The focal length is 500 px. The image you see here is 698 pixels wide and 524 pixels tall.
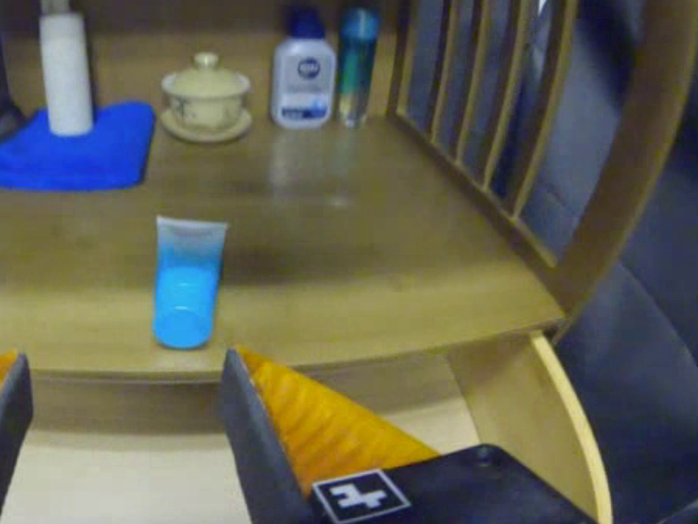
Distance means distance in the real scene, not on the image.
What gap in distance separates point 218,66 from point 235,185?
172mm

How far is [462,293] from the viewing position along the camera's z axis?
1.071ft

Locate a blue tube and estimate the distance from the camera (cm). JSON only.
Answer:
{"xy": [187, 283], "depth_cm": 25.3}

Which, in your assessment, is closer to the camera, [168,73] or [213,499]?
[213,499]

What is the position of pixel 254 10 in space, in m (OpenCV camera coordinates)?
(-0.078, -0.282, 0.432)

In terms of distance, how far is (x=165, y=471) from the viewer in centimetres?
29.9

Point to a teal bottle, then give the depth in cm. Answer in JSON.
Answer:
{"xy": [358, 59], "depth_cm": 48.6}

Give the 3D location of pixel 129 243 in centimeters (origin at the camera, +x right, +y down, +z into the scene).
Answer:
(-14.4, -1.2, 31.0)

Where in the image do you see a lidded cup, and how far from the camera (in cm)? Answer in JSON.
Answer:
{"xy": [205, 97], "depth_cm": 40.3}

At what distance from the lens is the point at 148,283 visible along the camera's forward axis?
0.926 ft

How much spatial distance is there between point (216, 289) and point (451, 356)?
221mm

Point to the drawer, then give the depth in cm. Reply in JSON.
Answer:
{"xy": [125, 513], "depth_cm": 26.5}

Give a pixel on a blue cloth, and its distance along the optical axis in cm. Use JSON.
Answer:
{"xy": [70, 153], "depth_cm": 36.0}

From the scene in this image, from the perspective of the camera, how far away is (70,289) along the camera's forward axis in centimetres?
26.2

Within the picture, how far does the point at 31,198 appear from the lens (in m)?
0.327

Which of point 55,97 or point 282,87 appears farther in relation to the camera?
point 282,87

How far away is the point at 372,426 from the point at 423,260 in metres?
0.239

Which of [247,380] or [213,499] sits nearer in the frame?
[247,380]

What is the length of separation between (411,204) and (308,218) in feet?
0.305

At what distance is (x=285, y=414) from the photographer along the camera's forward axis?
0.408 ft

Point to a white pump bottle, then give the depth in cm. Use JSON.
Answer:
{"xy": [64, 55], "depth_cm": 35.8}

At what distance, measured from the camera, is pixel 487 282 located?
13.35 inches

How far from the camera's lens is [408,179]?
44.7 centimetres
